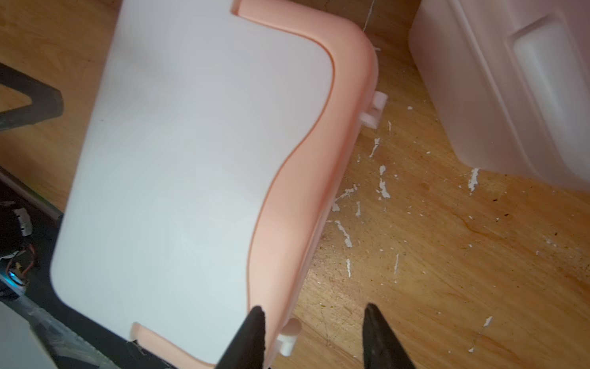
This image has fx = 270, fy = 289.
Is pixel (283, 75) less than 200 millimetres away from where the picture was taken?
Yep.
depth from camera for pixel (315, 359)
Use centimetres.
32
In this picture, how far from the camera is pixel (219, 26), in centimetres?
14
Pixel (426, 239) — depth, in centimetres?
27
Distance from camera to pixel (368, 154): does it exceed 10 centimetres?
Yep.
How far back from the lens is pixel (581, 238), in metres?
0.24
